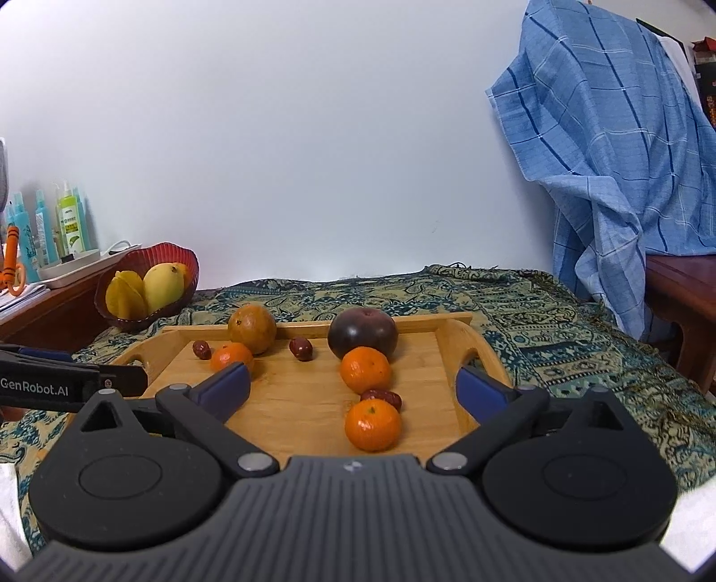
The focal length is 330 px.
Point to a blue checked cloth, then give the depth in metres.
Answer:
[604,157], 0.435 metres

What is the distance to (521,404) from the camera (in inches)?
2.99

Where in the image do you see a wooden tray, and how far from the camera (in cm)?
(296,403), 26.5 cm

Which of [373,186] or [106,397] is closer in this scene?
[106,397]

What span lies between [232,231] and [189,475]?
73.0 cm

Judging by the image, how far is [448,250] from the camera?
707mm

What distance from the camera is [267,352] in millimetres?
348

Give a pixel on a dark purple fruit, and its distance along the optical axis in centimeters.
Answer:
(363,334), 29.3 centimeters

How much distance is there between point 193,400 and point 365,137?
0.658 m

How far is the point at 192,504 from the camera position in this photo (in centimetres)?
4.1

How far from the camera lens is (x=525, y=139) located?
574 millimetres

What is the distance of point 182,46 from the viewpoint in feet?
1.887

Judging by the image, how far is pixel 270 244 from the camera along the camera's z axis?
28.36 inches

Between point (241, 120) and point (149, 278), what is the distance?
1.295 ft

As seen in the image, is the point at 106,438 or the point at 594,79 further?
the point at 594,79

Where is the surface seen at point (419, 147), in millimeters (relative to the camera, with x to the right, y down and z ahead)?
(136, -287, 646)

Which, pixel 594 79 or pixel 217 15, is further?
pixel 217 15

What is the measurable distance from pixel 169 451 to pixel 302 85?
0.727 meters

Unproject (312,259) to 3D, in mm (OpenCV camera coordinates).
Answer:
(-92, -58, 726)

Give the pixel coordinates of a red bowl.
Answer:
(179, 260)

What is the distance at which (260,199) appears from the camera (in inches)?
27.27
